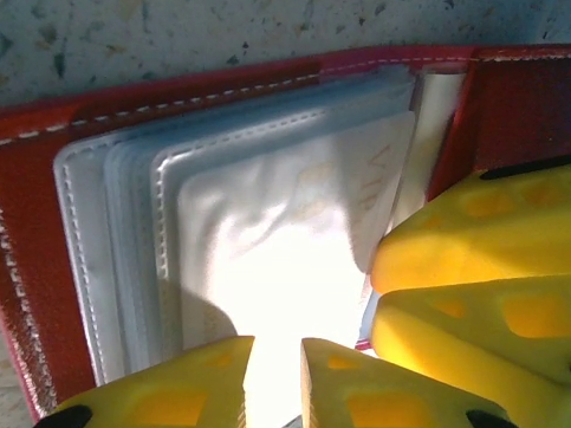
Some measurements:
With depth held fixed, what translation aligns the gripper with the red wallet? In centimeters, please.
Right by 6.8 cm and up by 3.9 cm.
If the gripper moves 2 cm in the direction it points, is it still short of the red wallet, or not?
Yes.
